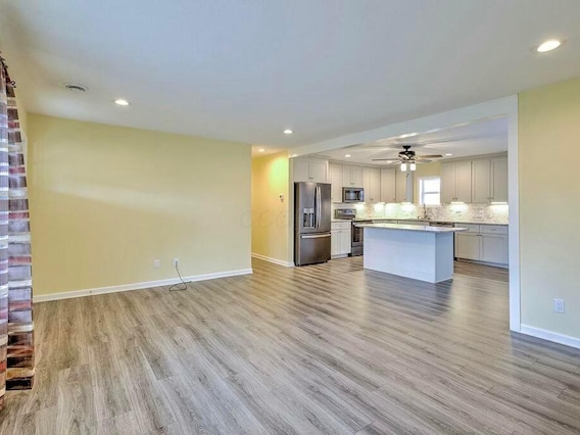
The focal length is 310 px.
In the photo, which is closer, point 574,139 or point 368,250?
point 574,139

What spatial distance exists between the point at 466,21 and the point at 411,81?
3.15 feet

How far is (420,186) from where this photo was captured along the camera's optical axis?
338 inches

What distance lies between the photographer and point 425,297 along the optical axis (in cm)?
442

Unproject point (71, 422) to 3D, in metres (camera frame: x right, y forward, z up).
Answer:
(-1.37, 2.00, -1.29)

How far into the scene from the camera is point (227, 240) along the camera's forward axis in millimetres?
5997

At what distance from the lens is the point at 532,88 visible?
3029 millimetres

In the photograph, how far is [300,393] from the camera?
2.24 meters

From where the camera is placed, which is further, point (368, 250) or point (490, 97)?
point (368, 250)

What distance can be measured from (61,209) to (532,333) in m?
6.12

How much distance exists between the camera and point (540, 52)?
7.68 ft

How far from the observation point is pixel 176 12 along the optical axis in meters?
1.99

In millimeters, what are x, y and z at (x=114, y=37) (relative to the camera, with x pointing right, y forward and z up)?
(-1271, 2301, 1313)

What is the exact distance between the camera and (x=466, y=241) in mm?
7122

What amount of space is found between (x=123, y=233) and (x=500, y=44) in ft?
17.3

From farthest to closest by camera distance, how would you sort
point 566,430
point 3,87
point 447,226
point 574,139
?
point 447,226 → point 574,139 → point 3,87 → point 566,430

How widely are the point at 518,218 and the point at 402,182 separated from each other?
5891 mm

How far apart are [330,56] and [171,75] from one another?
4.93 feet

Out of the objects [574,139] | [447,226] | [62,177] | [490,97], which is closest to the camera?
[574,139]

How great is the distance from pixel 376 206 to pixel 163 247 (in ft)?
19.8

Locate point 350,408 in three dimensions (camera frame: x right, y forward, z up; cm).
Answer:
(41, 205, -128)

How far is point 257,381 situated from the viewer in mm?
2418

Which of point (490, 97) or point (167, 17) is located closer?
point (167, 17)
